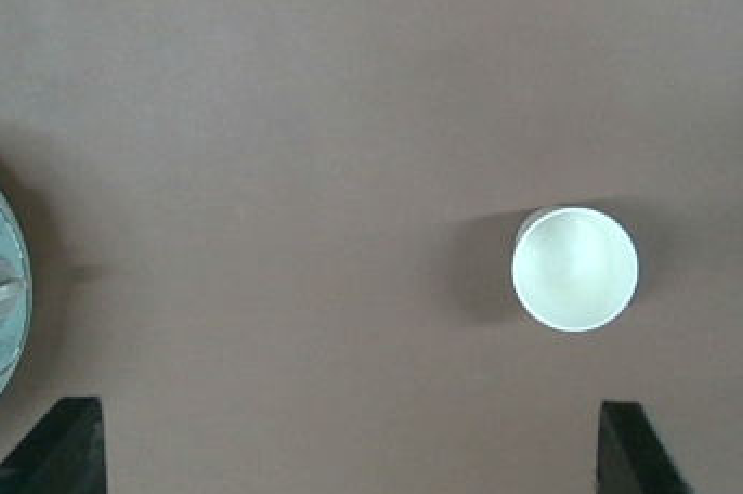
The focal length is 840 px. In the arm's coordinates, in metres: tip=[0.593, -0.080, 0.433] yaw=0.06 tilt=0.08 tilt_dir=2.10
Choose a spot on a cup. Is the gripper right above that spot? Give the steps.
Cup: pixel (572, 254)
Going straight down, the gripper lands at: (414, 206)
Offset right in the picture ≈ 0.104 m
Offset up in the picture ≈ -0.028 m
Picture right, in the arm's axes = (cos(yaw), sin(yaw)) = (cos(0.06), sin(0.06)) = (0.998, 0.060)
Picture up, in the arm's axes = (-sin(yaw), cos(yaw)) = (-0.060, 0.998)
Move = offset right × picture right + offset up × picture up = 0.104 × (0.998, 0.060) + (-0.028) × (-0.060, 0.998) = (0.105, -0.022) m
New position = tip + move = (0.593, -0.080) + (0.105, -0.022) = (0.698, -0.102) m
Length of the move = √(0.105² + (-0.022)²) = 0.107 m
Lined up (within 0.02 m)? 0.107 ≥ 0.02, so no
